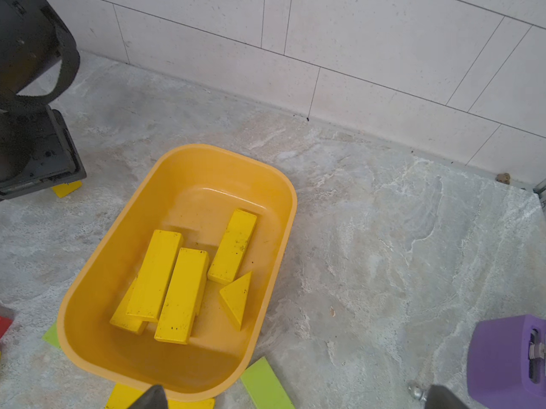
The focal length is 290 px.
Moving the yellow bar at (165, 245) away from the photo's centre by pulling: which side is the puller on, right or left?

left

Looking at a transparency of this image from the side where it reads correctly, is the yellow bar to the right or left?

left

